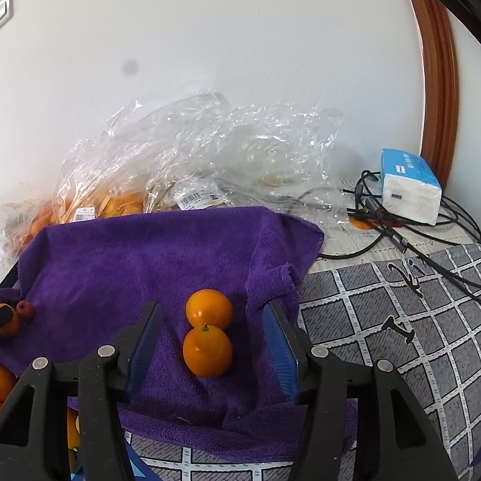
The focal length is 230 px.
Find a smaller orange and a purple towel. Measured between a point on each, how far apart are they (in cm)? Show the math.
Smaller orange: pixel (209, 307), depth: about 15.6 cm
Purple towel: pixel (87, 277), depth: about 24.1 cm
Offset across the image: about 14.2 cm
Depth offset = 24.1 - 15.6 = 8.5 cm
Straight-line distance = sqrt(offset across the image^2 + depth offset^2) = sqrt(14.2^2 + 8.5^2) = 16.5 cm
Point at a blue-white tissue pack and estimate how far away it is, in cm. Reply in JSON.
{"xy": [406, 200], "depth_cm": 21.6}
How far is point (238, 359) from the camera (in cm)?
14.5
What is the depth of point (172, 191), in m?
0.28
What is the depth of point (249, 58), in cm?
25.5
